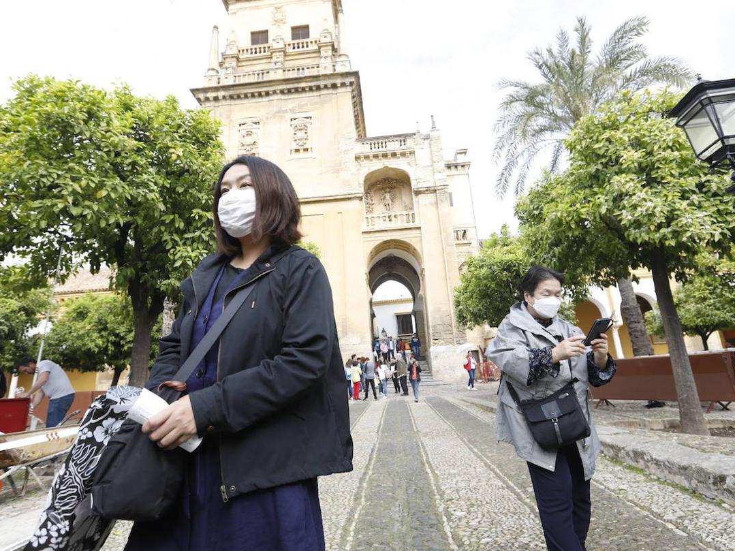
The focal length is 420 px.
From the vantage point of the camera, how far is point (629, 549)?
2.49 m

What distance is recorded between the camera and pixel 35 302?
53.8ft

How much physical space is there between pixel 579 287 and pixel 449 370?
47.7ft

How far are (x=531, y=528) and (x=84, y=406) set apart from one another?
48.1 ft

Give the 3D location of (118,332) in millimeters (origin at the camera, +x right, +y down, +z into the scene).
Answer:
(-9931, 2259, 16544)

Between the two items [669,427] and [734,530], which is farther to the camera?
[669,427]

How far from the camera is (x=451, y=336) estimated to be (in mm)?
22993

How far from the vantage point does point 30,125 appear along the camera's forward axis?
7125 mm

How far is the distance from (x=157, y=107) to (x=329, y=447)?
9.19m

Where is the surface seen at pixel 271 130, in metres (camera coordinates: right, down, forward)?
(-5.67, -8.55, 24.43)

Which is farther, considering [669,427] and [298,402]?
[669,427]

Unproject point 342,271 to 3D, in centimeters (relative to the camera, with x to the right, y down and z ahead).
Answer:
(-140, -25, 2297)

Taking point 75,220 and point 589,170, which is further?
point 75,220

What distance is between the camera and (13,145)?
23.1ft

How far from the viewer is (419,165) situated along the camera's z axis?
25418mm

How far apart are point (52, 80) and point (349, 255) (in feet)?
54.2

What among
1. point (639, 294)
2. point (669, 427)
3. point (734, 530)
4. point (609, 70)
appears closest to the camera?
point (734, 530)

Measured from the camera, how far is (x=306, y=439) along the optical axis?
1203 millimetres

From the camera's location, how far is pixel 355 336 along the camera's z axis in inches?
862

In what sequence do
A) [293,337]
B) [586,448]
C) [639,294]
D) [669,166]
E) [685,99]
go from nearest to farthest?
[293,337] < [586,448] < [685,99] < [669,166] < [639,294]

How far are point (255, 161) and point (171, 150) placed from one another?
7.64 meters

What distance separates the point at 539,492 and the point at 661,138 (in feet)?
16.8

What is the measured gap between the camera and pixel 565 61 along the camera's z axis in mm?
12259
